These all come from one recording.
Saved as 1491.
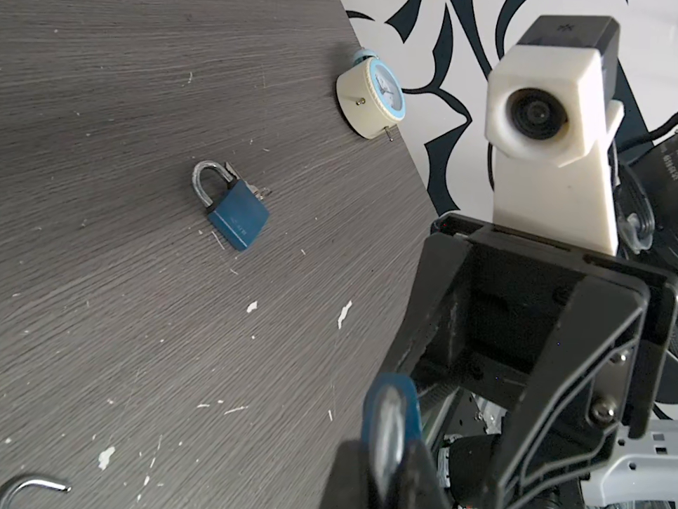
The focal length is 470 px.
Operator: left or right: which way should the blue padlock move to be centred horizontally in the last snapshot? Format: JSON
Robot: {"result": "right"}
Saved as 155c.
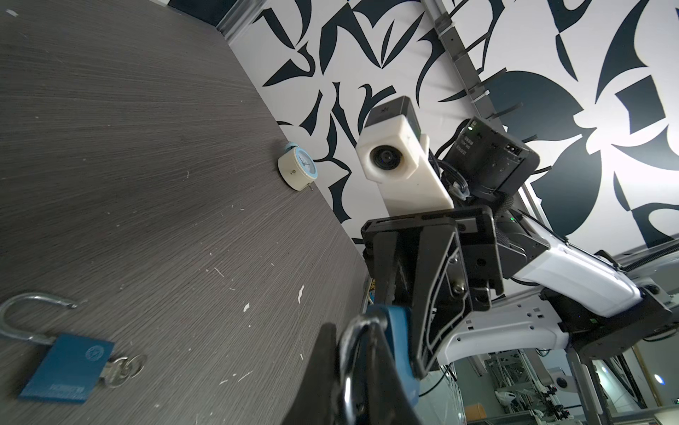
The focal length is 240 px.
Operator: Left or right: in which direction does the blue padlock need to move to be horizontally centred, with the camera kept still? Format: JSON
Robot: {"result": "right"}
